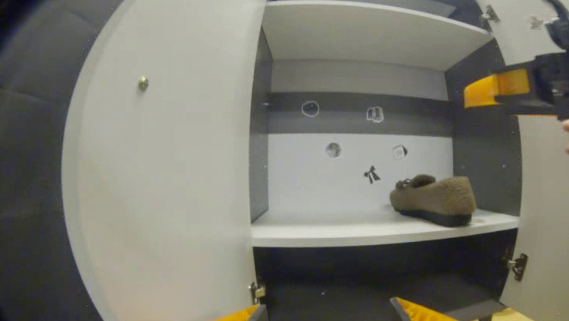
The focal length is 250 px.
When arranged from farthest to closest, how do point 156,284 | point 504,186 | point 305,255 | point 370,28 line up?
point 305,255, point 370,28, point 504,186, point 156,284

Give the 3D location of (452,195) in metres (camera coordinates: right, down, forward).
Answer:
(0.254, 0.056, 0.308)

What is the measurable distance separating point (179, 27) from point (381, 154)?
0.57 m

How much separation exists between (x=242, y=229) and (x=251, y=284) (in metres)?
0.10

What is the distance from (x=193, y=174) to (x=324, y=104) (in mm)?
495

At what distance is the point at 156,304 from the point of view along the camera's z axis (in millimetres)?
108

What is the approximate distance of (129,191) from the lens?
106mm

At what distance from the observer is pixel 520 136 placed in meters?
0.30

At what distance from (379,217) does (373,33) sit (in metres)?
0.47

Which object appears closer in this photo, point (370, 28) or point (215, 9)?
point (215, 9)

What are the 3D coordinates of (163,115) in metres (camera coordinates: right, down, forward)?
(-0.076, -0.033, 0.139)

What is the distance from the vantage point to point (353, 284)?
489 mm

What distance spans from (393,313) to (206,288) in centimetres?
15.4

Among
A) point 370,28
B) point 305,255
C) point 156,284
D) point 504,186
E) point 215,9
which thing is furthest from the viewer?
point 305,255

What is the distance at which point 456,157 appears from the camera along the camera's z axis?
55.7cm

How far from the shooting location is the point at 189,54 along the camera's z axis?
161 mm

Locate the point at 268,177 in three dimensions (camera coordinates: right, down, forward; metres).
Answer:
(-0.040, 0.047, 0.617)

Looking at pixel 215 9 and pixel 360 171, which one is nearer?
pixel 215 9

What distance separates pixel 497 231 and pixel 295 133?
54.6 cm

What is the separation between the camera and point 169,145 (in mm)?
149

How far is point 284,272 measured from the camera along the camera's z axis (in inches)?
21.95

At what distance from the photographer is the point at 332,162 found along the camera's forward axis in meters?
0.61
